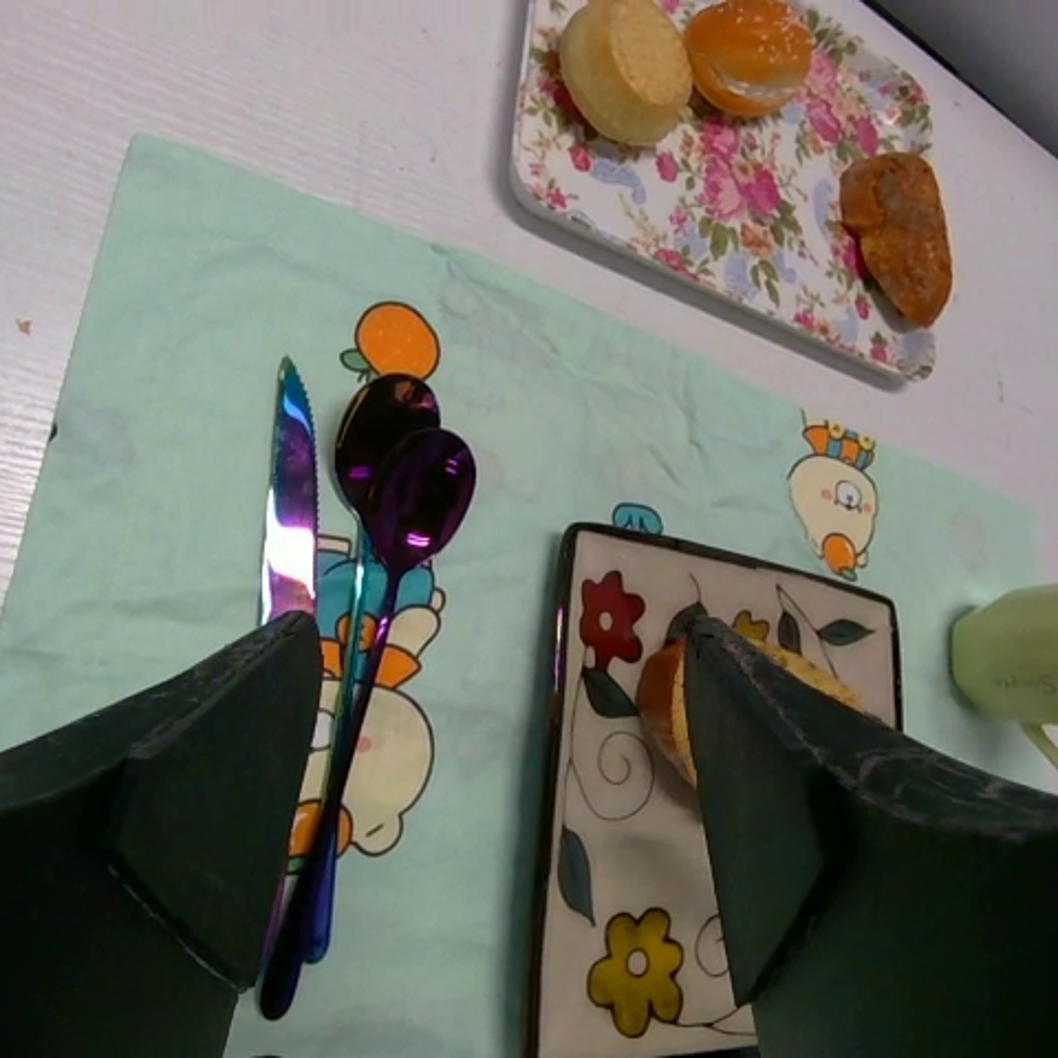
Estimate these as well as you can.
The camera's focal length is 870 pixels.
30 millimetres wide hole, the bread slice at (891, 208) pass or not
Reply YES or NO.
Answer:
NO
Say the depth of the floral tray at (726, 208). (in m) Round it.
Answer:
~0.45 metres
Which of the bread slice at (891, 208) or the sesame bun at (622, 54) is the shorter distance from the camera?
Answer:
the sesame bun
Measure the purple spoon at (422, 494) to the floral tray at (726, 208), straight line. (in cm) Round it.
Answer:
~25 centimetres
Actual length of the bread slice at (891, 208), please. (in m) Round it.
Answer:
~0.10 metres
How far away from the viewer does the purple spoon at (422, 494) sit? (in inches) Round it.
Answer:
~12 inches
